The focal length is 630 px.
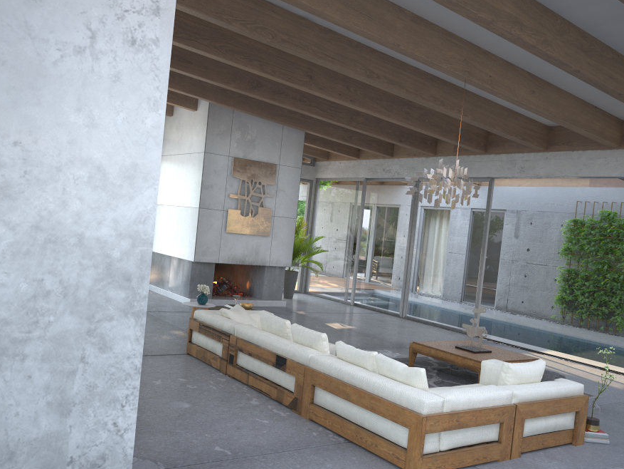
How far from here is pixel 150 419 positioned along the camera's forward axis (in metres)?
4.80

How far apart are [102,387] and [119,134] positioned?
2.64ft

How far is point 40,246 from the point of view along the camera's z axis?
1.88 meters

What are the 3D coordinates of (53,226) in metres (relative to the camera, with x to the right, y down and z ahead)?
(-0.78, -0.02, 1.90)

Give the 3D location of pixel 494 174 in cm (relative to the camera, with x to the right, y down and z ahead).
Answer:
(306, -101, 1062)

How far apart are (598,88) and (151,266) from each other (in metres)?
8.95

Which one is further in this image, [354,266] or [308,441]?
[354,266]

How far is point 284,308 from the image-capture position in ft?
39.2

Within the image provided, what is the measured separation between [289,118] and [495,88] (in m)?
4.71

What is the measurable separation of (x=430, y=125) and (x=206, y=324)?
5103 millimetres

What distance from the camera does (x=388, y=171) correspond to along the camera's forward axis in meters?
12.8

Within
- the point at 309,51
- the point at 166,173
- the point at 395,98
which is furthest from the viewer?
the point at 166,173

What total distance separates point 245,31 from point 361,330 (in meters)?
5.30

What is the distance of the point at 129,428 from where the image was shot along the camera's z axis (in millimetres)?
2073

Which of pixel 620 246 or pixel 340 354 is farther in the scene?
pixel 620 246

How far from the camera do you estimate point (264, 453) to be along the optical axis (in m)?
4.33

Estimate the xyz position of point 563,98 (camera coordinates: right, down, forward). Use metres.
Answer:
(3.19, -1.71, 8.01)

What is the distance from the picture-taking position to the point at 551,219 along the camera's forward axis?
14.5 metres

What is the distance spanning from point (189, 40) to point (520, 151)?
557cm

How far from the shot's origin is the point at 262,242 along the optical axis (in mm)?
11791

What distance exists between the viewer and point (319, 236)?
13468mm

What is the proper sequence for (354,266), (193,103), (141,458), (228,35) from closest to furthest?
(141,458) → (228,35) → (193,103) → (354,266)

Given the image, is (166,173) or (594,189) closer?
(166,173)
